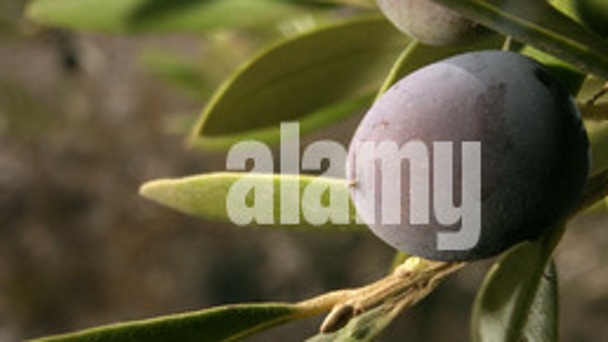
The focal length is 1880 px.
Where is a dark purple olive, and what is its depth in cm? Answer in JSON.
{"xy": [470, 156], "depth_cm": 16.3}
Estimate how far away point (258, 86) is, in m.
0.243
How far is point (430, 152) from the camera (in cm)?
16.4
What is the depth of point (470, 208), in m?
0.163
